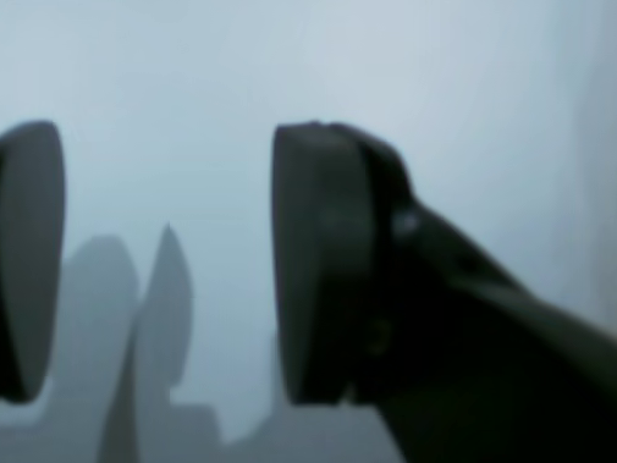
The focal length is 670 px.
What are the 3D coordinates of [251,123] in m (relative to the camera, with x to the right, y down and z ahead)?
(-0.018, -0.033, 0.203)

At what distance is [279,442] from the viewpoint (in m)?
0.206

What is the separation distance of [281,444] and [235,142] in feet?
0.303

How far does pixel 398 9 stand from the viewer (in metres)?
0.212

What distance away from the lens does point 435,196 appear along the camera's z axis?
215mm

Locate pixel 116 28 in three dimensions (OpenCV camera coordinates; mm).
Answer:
(-59, -62, 194)

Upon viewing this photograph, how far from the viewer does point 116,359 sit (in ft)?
0.642

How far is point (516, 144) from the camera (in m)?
0.220

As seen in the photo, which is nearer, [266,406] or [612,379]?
[612,379]

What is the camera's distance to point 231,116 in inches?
7.93

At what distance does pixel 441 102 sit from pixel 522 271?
5.8 centimetres

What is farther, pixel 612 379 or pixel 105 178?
pixel 105 178

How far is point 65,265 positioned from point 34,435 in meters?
0.052

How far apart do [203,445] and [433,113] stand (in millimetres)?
124

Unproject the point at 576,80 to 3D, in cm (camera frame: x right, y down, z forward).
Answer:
(8.1, -4.8, 22.3)

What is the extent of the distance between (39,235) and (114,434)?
0.381 feet

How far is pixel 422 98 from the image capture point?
21.4cm

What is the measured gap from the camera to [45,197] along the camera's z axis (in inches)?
4.04

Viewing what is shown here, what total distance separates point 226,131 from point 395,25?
62 mm

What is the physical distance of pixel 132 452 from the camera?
0.649ft
